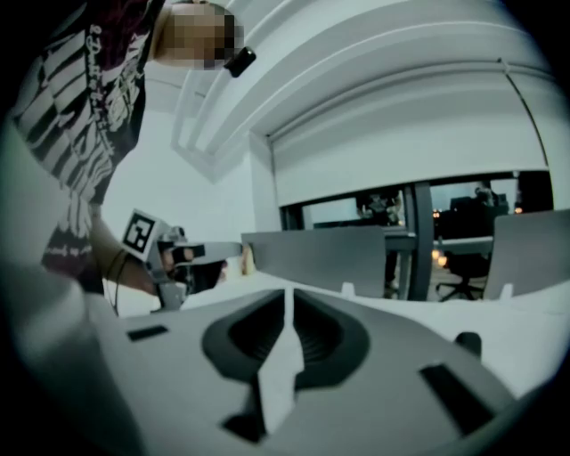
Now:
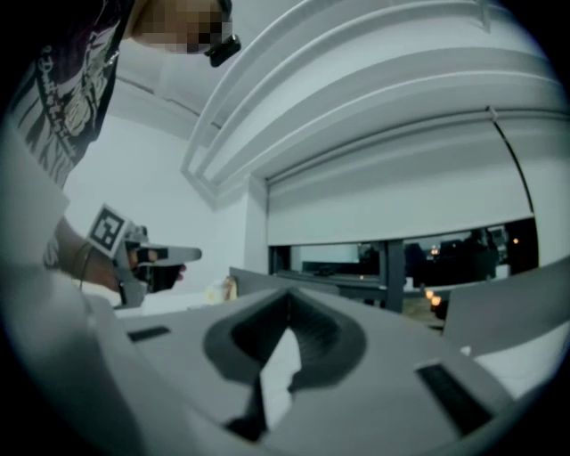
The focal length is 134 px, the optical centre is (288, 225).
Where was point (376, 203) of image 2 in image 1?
[397, 144]
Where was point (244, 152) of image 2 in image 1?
[239, 110]
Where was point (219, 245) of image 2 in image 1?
[224, 216]
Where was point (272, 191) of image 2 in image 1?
[276, 148]
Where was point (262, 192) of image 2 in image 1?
[265, 150]
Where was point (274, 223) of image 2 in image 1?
[282, 181]
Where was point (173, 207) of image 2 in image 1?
[168, 185]
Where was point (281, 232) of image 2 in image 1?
[291, 189]
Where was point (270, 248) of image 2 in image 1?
[281, 208]
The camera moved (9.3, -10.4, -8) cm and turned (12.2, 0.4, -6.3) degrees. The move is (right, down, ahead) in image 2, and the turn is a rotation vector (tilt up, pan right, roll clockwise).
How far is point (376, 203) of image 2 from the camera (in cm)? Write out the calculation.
In image 1: (397, 144)
Lens distortion: too large to triangulate
Estimated depth ≈ 62.3 cm
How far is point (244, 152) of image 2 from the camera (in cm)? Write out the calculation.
In image 1: (239, 110)
Lens distortion: too large to triangulate
Estimated depth ≈ 112.1 cm
